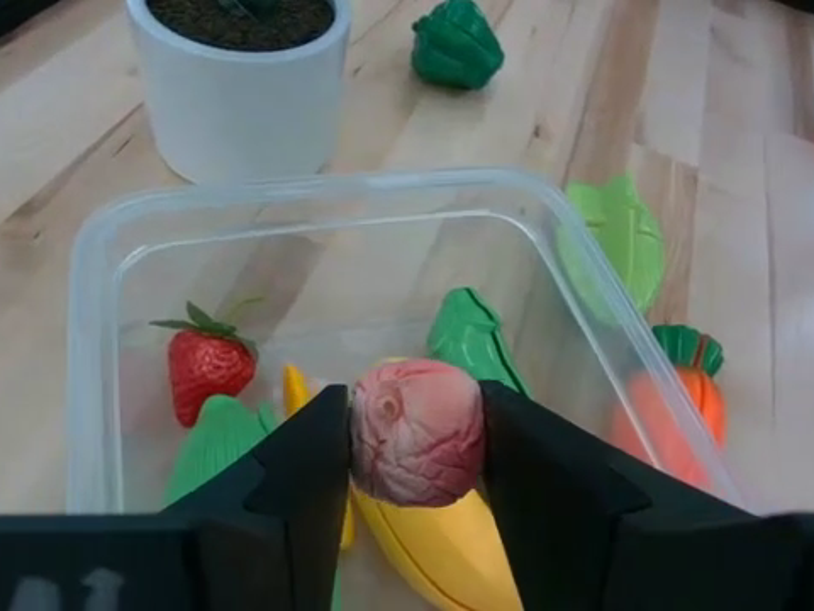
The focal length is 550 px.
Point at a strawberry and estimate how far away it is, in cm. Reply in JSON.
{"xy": [207, 367], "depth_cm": 18.4}
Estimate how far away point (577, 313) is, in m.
0.192
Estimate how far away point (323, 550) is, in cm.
7.6
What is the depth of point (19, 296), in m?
0.221
